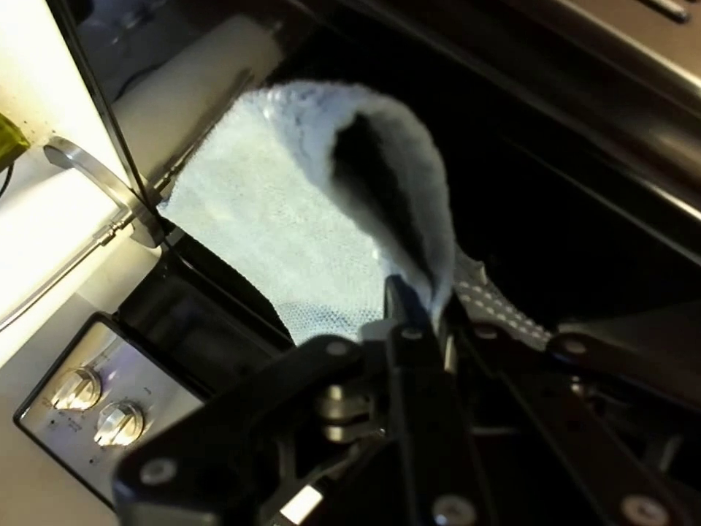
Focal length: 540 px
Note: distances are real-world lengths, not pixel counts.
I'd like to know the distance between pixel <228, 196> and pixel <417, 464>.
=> 306mm
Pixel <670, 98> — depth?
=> 194mm
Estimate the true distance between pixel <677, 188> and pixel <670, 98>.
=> 36mm
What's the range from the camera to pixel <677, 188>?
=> 181mm
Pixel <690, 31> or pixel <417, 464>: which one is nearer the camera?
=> pixel <417, 464>
